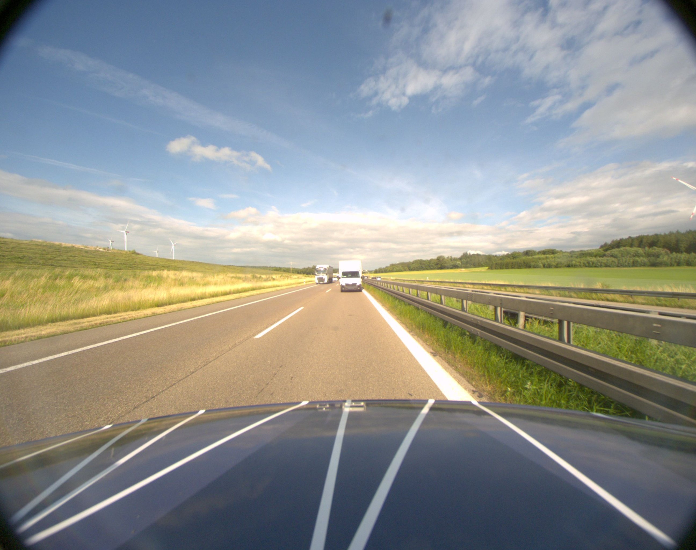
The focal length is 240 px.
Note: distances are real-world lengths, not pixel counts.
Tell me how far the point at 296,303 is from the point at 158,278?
99.7 feet

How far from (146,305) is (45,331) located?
5825 mm

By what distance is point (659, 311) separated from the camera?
36.3ft

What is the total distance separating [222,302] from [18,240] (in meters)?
73.3

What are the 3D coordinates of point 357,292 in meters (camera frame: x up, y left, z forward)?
(-1.42, -0.80, 24.18)

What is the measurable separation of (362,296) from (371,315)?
9198 mm

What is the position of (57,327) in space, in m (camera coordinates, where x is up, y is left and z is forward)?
(-1.99, 11.75, 9.84)

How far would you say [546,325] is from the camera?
2988 millimetres

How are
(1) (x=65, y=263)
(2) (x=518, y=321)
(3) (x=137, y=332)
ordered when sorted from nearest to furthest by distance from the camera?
(2) (x=518, y=321) < (3) (x=137, y=332) < (1) (x=65, y=263)

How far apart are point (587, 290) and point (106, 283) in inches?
1612

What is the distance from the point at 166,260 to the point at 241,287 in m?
62.4

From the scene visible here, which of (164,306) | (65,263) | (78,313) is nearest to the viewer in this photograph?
(78,313)

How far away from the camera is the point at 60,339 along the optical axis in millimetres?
7797

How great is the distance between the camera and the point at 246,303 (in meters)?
16.9

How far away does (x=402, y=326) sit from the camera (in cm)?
782

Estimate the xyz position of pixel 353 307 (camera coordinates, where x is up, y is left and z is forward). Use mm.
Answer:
(-1550, -235, 12977)

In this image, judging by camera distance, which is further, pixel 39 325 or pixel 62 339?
pixel 39 325

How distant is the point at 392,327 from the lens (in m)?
7.85

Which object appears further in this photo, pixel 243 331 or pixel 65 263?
pixel 65 263

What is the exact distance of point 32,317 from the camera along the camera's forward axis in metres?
9.80

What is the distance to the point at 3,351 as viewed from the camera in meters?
6.50

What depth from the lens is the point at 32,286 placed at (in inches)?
736

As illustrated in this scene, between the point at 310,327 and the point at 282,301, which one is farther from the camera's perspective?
the point at 282,301
